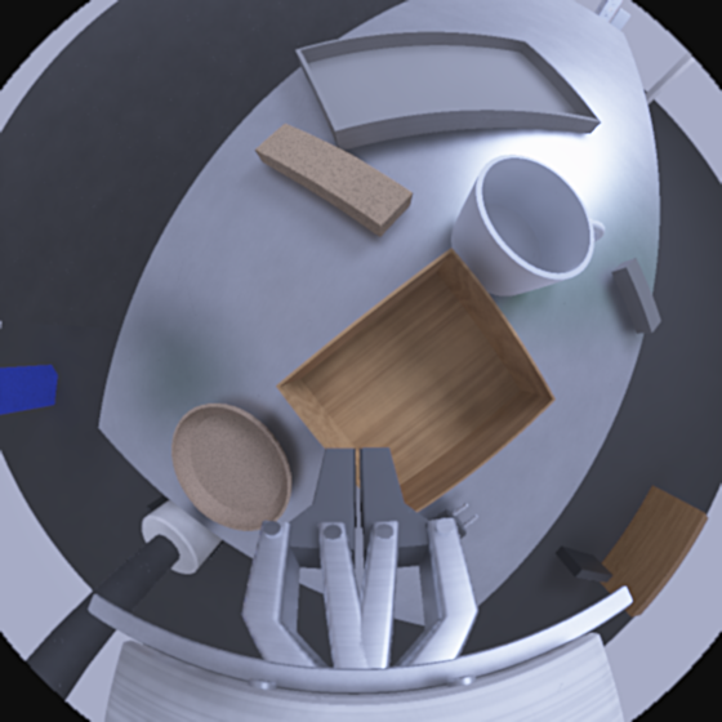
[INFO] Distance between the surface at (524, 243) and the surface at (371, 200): 0.141 meters
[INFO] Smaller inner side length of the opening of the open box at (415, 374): 0.125 meters
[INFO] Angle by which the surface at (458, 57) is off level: 0°
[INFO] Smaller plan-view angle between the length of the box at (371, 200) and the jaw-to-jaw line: 41°
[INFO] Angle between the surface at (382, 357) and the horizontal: 0°
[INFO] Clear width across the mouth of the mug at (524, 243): 0.089 meters
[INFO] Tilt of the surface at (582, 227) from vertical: 1°
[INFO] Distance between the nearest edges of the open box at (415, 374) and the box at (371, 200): 0.051 meters
